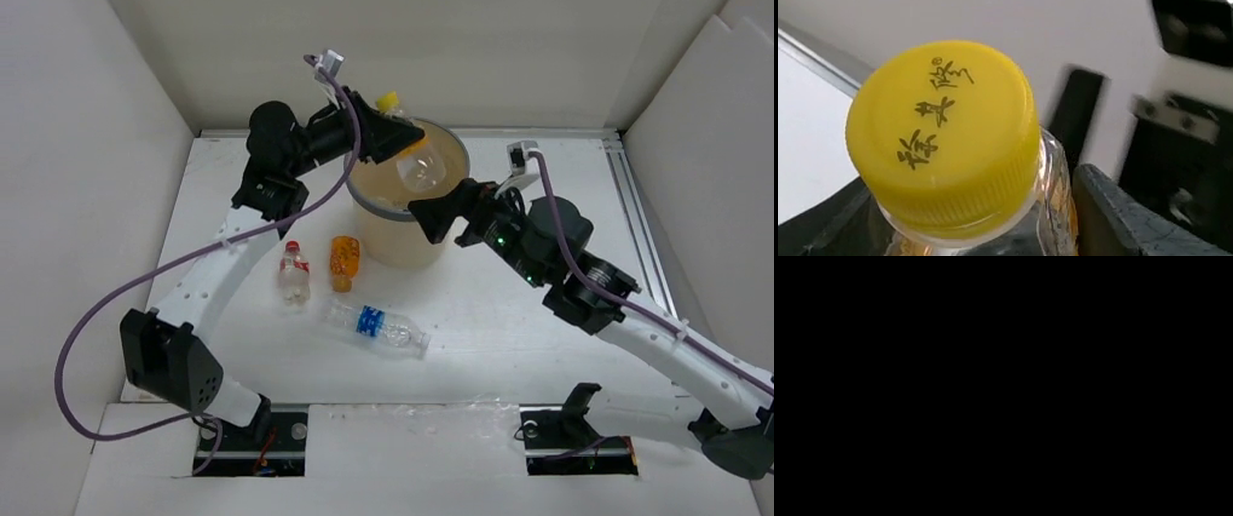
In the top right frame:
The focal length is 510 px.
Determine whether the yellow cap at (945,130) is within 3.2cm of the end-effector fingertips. no
